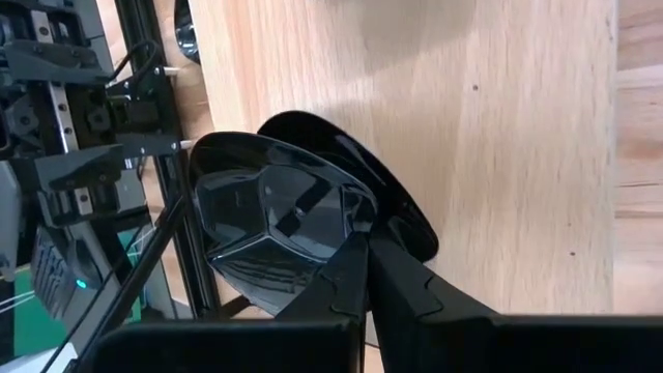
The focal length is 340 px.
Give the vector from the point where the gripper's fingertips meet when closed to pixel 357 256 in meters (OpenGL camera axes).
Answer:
(-0.005, 0.001, 0.025)

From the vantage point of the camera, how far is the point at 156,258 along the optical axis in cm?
50.0

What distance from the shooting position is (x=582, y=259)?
0.110 metres

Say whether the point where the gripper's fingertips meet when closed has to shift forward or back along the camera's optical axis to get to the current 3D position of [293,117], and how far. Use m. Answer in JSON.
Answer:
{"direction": "forward", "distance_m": 0.024}

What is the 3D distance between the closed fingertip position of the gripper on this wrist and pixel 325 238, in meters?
0.014

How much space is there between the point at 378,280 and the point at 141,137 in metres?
0.527

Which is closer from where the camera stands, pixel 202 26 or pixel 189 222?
pixel 202 26

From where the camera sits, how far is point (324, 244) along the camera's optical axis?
0.114m

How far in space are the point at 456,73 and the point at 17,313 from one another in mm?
3250

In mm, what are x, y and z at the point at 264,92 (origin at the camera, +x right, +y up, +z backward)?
(-37, 51, -179)

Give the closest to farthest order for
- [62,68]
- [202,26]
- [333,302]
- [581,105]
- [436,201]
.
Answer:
1. [333,302]
2. [581,105]
3. [436,201]
4. [202,26]
5. [62,68]

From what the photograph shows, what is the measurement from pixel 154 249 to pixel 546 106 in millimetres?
533

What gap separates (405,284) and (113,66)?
2.232ft

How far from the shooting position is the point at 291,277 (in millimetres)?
125

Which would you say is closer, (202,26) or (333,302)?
(333,302)

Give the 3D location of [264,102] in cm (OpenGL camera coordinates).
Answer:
(-3.8, 4.7, -18.1)

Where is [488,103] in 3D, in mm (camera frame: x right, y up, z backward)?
(54, 30, -116)

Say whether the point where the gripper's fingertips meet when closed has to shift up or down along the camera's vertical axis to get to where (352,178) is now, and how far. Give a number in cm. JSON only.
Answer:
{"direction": "up", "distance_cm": 2.2}

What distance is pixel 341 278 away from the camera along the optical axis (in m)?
0.072

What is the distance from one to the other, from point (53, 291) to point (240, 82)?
1.025 meters

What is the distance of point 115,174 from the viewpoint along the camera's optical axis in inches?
11.80

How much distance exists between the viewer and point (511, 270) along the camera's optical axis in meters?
0.126

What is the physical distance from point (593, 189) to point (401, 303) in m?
0.081

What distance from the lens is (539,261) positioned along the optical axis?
11.9 cm

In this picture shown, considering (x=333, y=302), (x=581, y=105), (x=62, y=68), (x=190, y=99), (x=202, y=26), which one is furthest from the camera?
(x=190, y=99)

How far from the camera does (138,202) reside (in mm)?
653

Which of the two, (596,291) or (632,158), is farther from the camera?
(632,158)
